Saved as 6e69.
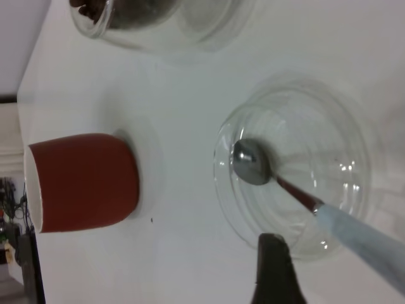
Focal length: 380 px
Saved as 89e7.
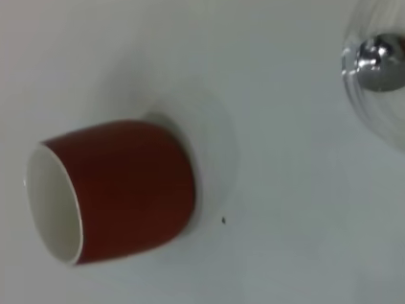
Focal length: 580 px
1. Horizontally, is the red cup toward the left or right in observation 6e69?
Left
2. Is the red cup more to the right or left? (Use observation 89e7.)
Left
